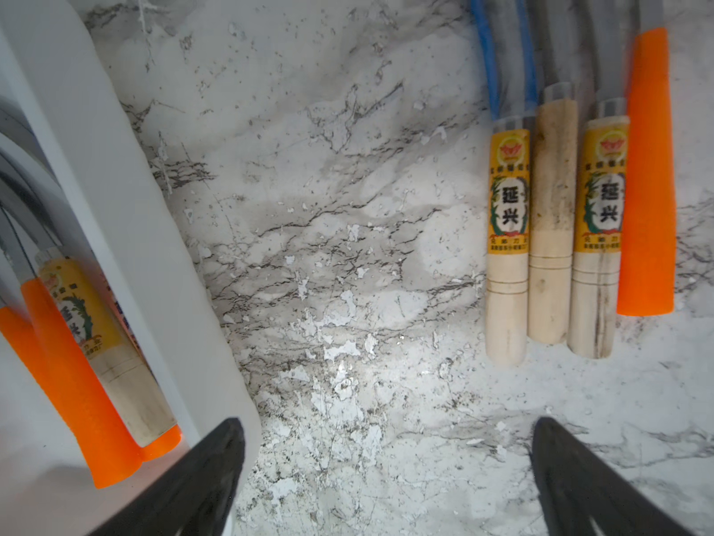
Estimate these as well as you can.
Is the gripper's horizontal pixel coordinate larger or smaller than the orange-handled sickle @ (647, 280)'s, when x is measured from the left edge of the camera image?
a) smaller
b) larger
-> a
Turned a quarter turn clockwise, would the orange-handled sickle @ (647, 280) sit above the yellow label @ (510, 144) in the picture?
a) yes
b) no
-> b
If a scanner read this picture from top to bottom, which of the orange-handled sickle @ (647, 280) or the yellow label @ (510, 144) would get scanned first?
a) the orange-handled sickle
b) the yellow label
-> b
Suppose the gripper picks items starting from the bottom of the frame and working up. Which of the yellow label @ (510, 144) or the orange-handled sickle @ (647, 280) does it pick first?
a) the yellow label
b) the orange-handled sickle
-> b
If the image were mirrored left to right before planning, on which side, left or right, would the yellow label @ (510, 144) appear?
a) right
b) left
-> b
